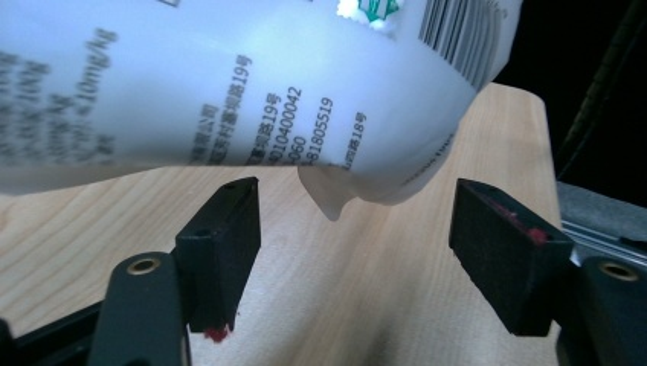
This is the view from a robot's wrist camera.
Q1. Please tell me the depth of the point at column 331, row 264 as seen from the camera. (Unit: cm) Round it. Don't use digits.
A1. Sixteen centimetres

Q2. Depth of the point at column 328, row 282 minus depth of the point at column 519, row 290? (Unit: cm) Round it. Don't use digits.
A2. Eight centimetres

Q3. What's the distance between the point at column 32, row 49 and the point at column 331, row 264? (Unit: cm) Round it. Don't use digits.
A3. Thirteen centimetres

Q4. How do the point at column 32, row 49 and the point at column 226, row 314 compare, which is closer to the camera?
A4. The point at column 32, row 49

